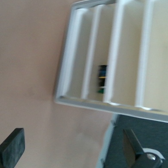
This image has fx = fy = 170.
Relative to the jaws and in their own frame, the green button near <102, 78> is 6 cm right, 3 cm up and 30 cm forward.
